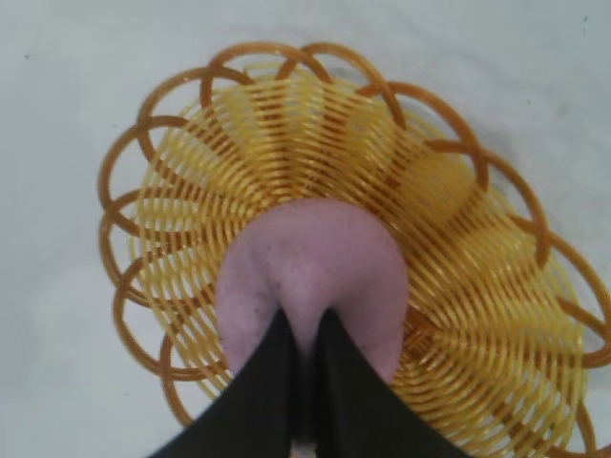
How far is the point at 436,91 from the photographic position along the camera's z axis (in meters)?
0.18

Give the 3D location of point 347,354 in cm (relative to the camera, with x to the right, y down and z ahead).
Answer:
(0.8, 2.7, 9.7)

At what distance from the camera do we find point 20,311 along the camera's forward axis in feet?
0.72

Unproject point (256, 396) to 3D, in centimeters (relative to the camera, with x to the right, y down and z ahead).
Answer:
(-0.9, 3.0, 8.2)

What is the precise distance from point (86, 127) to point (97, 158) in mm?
14

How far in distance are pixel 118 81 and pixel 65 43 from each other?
3.0 centimetres

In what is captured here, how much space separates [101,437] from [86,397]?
0.062ft

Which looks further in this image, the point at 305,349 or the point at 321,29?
the point at 321,29

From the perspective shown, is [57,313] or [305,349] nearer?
[305,349]

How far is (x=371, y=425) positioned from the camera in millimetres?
74

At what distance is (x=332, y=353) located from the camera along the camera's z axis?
97mm

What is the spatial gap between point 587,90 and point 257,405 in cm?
16.0

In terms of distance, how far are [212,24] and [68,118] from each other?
0.245 feet

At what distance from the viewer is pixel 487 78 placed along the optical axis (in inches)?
7.03

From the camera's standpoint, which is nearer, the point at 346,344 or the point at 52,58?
the point at 346,344

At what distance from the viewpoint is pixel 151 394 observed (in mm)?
212

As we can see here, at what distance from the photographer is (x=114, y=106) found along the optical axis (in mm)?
207

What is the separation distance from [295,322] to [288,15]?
0.422 feet

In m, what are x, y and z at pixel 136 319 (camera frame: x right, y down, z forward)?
(-0.072, 0.043, 0.208)

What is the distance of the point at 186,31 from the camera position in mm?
198

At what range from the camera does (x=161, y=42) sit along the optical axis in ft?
0.66
